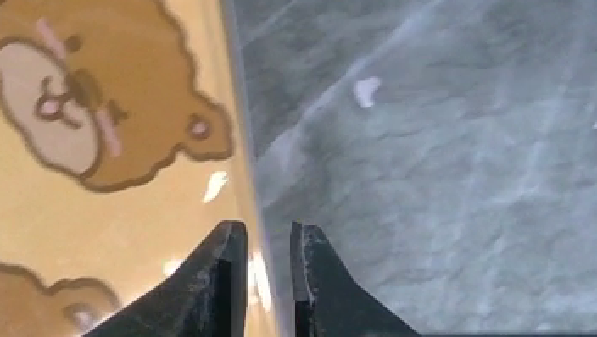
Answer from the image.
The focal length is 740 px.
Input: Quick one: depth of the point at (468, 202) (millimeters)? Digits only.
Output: 240
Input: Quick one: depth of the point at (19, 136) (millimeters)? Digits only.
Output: 176
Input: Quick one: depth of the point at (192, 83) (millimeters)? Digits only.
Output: 172
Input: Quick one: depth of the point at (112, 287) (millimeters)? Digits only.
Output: 185
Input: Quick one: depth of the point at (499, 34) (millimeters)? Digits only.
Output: 231
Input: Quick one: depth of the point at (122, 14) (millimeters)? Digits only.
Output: 169
